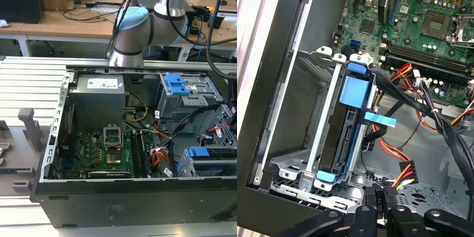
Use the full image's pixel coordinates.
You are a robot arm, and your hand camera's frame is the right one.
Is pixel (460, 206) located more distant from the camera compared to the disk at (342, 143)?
yep
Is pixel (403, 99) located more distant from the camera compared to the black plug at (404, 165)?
yep
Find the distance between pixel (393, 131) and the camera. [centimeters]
33.5 centimeters
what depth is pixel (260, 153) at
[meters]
0.182 meters
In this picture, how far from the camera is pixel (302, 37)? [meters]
0.204 meters
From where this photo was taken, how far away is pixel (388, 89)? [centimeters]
26.0 centimeters
